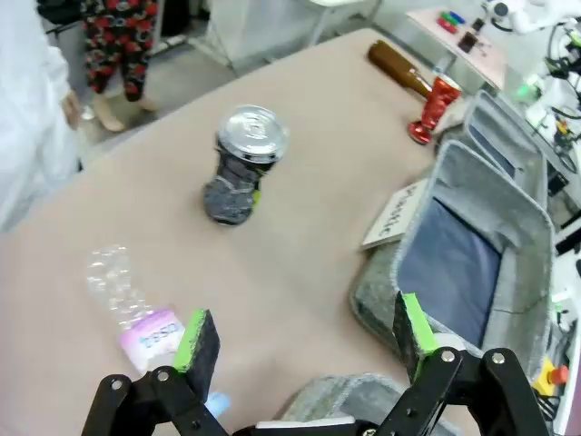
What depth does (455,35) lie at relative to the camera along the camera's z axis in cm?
143.7

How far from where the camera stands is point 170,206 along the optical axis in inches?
13.34

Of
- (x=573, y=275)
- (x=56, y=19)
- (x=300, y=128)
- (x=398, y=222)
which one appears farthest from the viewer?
(x=56, y=19)

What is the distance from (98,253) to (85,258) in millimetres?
14

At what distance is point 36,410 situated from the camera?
0.193m

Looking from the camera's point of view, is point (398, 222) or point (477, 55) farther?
point (477, 55)

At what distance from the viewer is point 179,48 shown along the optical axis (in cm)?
178.9

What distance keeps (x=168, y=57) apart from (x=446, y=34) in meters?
1.580

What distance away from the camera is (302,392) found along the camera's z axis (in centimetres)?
28.1

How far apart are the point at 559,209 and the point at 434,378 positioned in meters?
2.882

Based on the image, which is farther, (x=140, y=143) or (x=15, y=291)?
(x=140, y=143)

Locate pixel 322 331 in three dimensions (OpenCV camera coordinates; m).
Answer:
(0.032, 0.111, 0.328)

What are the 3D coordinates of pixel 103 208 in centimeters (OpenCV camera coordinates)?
(-20.0, -1.6, 31.0)

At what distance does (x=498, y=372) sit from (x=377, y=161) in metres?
0.434

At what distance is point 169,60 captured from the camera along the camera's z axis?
1.706m

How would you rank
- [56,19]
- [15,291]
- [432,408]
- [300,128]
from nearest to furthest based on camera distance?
[432,408] < [15,291] < [300,128] < [56,19]

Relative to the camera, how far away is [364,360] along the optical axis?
325 millimetres

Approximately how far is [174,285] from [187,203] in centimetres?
9.4

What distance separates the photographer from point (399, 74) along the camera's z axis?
0.618 metres

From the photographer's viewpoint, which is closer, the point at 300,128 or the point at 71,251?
the point at 71,251

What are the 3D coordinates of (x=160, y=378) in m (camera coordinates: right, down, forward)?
(-0.043, 0.050, 0.094)

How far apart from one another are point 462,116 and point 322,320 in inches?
17.61

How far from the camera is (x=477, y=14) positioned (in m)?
2.097
